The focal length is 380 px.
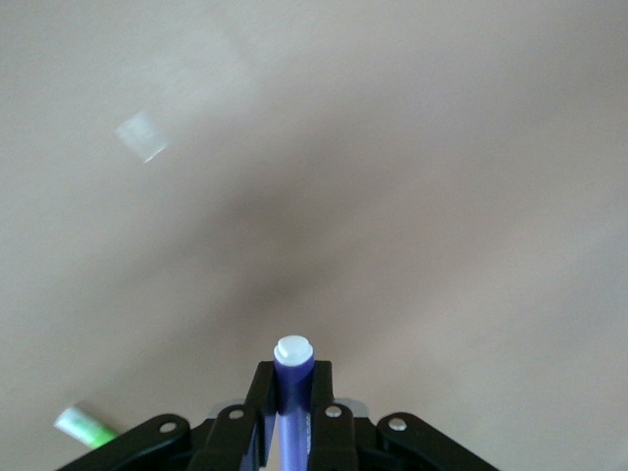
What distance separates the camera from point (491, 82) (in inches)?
12.69

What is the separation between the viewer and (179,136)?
285mm

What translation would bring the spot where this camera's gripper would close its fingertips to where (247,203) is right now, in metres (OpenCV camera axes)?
(-0.047, -0.092, 0.150)

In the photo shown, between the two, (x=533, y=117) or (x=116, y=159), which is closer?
(x=116, y=159)

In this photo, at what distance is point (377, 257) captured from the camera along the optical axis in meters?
0.357

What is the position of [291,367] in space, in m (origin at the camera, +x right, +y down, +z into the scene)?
(-0.009, 0.048, 0.143)

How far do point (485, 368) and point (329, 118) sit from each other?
336 millimetres

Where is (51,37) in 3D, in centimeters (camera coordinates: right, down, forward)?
(-17.4, -13.3, 24.8)

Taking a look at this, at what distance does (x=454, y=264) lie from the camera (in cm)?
37.9

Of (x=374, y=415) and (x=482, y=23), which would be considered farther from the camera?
(x=374, y=415)

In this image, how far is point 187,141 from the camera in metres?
0.287

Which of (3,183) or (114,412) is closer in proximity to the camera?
(3,183)

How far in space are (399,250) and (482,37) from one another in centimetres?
19.1

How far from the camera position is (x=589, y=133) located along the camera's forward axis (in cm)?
36.0

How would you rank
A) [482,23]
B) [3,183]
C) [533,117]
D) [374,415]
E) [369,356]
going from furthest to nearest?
1. [374,415]
2. [369,356]
3. [533,117]
4. [482,23]
5. [3,183]

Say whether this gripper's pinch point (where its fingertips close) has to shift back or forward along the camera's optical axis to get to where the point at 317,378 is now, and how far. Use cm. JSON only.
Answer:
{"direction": "back", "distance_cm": 2.1}

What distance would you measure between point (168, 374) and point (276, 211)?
18.4cm

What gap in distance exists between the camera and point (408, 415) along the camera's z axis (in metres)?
0.112

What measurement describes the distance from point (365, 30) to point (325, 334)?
0.268 m

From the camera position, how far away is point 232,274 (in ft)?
1.089

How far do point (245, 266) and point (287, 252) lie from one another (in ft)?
0.124

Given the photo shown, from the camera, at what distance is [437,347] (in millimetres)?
411

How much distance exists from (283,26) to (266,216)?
144mm

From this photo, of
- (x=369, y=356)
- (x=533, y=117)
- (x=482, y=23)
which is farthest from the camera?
(x=369, y=356)

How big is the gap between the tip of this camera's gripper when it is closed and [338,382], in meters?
0.252

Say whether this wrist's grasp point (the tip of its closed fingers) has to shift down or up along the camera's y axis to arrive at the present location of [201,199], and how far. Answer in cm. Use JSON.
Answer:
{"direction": "up", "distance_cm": 9.4}

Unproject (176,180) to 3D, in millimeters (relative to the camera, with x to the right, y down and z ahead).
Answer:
(-110, -46, 295)
